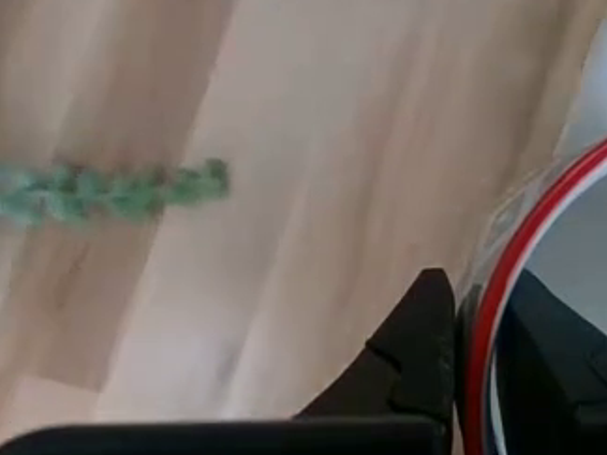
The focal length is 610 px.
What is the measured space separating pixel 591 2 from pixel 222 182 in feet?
0.536

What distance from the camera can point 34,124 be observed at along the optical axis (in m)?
0.241

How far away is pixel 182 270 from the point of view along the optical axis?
240mm

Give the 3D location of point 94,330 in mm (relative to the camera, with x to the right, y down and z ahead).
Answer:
(-75, 38, 243)

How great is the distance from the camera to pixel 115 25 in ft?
0.780

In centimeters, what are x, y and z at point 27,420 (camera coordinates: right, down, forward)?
(-9.9, 7.0, 24.6)

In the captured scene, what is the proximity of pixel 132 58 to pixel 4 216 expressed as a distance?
0.073 m

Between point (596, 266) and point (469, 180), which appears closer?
point (596, 266)

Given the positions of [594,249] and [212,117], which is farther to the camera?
[212,117]

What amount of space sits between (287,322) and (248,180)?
0.184 ft

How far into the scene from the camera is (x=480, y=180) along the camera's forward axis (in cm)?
23.2

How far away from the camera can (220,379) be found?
241mm

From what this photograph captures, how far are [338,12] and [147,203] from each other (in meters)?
0.101

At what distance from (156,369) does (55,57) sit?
122 mm

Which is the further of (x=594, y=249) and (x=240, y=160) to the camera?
(x=240, y=160)

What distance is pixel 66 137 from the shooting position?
0.241 m

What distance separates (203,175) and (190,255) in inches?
1.21

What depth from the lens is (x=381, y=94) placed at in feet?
0.765

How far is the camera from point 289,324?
0.784 ft

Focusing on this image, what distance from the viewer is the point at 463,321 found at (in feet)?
0.280

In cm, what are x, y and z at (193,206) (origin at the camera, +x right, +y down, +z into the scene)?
(-4.0, -0.8, 23.8)
